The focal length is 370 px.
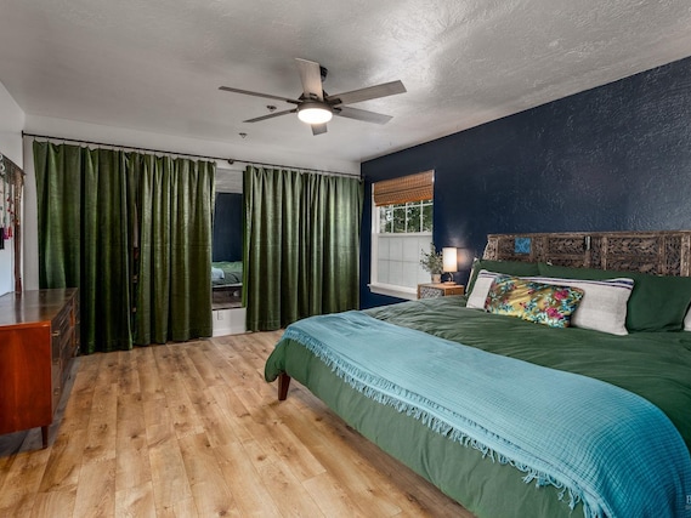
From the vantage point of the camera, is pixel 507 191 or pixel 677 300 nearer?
pixel 677 300

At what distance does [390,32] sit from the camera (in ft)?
7.29

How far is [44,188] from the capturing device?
3.68 m

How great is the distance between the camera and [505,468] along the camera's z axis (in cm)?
128

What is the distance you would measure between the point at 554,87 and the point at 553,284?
5.18ft

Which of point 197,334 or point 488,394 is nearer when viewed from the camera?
point 488,394

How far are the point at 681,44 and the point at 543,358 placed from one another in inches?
87.2

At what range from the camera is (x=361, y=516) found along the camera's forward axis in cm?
165

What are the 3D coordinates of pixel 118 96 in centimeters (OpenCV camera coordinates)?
(-195, -139, 318)

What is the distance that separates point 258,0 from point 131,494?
252cm

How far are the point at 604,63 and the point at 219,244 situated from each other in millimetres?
4190

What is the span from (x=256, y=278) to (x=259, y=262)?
21 centimetres

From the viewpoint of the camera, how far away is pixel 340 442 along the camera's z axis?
2267 mm

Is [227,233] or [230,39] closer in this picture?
[230,39]

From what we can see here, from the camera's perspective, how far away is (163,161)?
13.7 ft

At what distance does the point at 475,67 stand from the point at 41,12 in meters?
2.67

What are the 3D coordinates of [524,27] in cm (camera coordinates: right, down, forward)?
(103, -135, 219)

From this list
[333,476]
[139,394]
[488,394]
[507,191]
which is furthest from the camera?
[507,191]

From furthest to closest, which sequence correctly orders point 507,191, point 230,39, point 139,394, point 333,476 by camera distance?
point 507,191 > point 139,394 > point 230,39 > point 333,476

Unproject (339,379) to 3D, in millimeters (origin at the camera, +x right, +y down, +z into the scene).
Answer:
(-35, 681, 2121)

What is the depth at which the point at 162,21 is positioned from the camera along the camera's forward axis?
2.11m

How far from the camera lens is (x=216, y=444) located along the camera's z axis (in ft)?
7.26

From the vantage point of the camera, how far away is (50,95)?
10.4 feet
